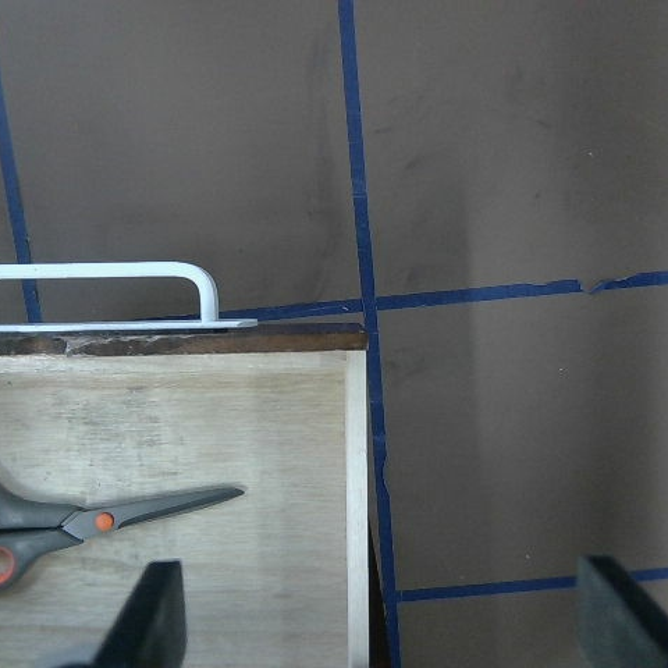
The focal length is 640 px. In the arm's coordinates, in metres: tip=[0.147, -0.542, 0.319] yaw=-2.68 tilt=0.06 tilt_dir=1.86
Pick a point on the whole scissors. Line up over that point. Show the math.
Whole scissors: at (45, 522)
Going straight down, the gripper lands at: (354, 402)
Offset right in the picture: about -0.173 m
Offset up in the picture: about -0.071 m
Picture right, in the arm's axes = (cos(yaw), sin(yaw)) = (cos(-2.68), sin(-2.68)) = (-0.895, -0.445)
Picture up, in the arm's axes = (-sin(yaw), cos(yaw)) = (0.445, -0.895)
Move = offset right * picture right + offset up * picture up = -0.173 * (-0.895, -0.445) + (-0.071) * (0.445, -0.895) = (0.123, 0.141) m
New position = tip + move = (0.147, -0.542) + (0.123, 0.141) = (0.270, -0.401) m
Distance to move = sqrt(0.123^2 + 0.141^2) = 0.187 m
Lined up already (within 0.02 m)? 0.187 >= 0.02, so no
